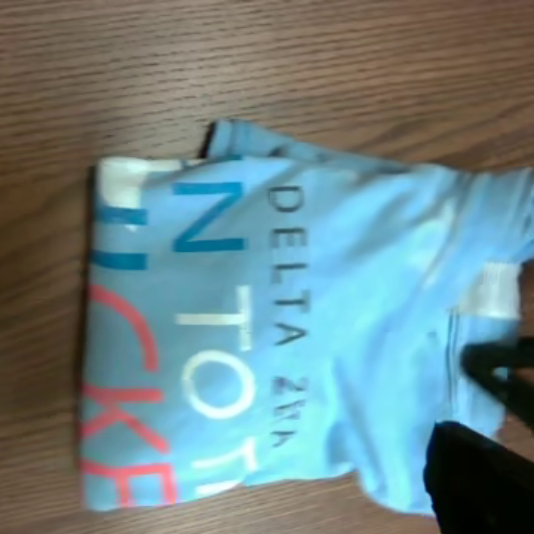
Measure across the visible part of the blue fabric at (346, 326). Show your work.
True size ≈ 22.5 cm
Edges: (89, 310), (513, 337)
Size in pixels = √((513 − 89)² + (337 − 310)²) = 425 px
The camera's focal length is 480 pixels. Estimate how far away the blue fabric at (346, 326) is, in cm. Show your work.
Distance = focal length × true size ÷ size in pixels = 480 × 22.5 ÷ 425 = 25.4 cm
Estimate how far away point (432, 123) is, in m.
0.274
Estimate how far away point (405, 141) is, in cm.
27.4
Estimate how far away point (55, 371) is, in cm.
26.6
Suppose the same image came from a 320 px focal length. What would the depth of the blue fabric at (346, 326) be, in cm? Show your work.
Distance = focal length × true size ÷ size in pixels = 320 × 22.5 ÷ 425 = 16.9 cm
